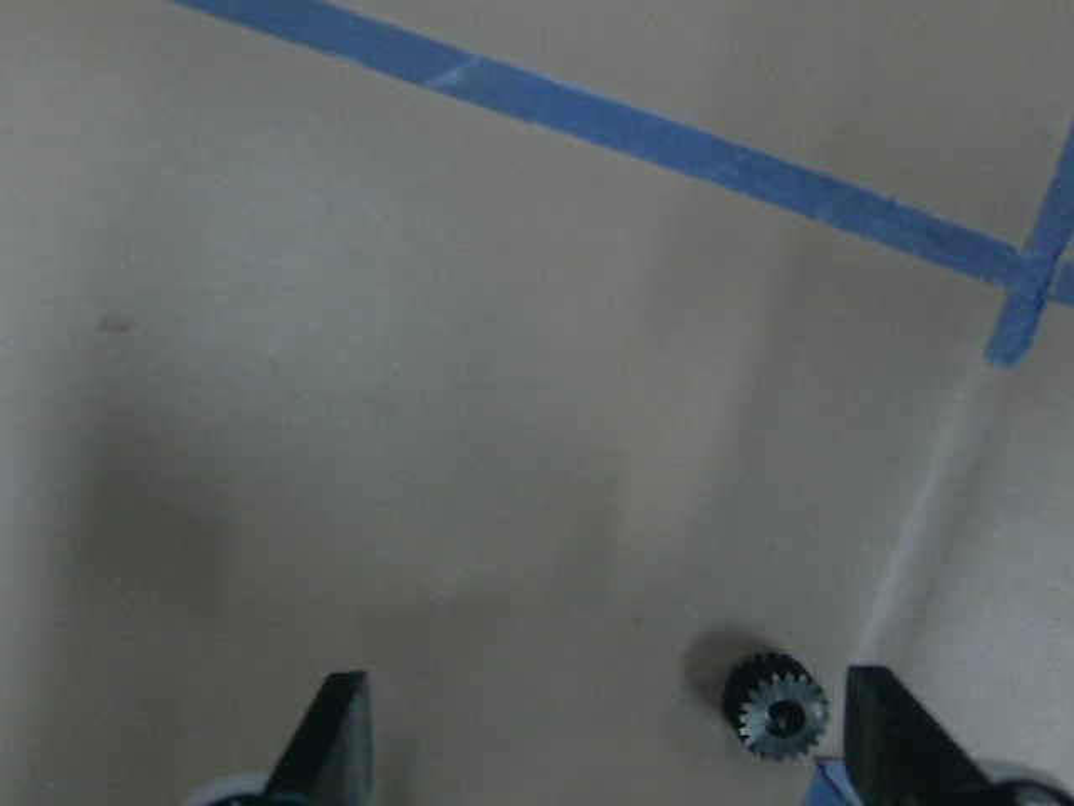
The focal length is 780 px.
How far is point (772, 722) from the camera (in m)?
0.18
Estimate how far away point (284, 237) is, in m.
0.17
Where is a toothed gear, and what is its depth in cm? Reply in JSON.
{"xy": [774, 701], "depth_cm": 17.6}
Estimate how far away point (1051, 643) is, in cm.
19.0
